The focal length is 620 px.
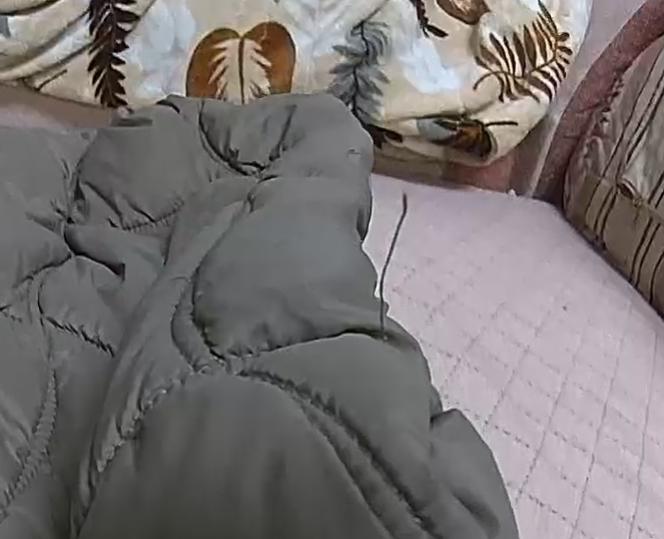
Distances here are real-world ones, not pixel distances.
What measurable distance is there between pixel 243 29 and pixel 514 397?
0.450 metres

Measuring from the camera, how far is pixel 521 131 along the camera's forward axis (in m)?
0.660

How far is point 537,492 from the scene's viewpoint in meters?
0.298

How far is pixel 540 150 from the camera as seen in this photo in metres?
0.752

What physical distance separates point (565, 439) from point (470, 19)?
1.826ft

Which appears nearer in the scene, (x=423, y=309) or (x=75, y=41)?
(x=423, y=309)

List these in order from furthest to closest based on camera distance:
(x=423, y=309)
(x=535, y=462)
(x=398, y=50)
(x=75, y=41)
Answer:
1. (x=398, y=50)
2. (x=75, y=41)
3. (x=423, y=309)
4. (x=535, y=462)

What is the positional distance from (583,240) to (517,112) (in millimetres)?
165

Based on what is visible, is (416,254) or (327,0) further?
(327,0)

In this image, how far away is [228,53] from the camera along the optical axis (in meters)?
0.603

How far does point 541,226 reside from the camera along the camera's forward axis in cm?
67.2

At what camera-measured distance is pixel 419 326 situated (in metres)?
0.407

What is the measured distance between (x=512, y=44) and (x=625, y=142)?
0.169m

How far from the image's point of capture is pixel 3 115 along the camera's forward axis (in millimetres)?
598

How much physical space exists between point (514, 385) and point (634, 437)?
0.095m

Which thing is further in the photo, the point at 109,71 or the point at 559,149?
the point at 559,149

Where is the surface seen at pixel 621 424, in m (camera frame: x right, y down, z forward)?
(0.200, 0.093, 0.377)

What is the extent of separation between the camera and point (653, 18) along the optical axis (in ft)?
2.179

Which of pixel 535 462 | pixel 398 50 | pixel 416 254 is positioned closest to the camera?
pixel 535 462

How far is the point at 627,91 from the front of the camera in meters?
0.676

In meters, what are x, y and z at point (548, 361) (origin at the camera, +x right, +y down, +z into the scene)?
(0.155, 0.058, 0.417)

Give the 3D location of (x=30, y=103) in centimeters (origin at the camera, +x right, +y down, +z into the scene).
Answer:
(-31.2, -19.2, 59.5)

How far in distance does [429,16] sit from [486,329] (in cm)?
43.5
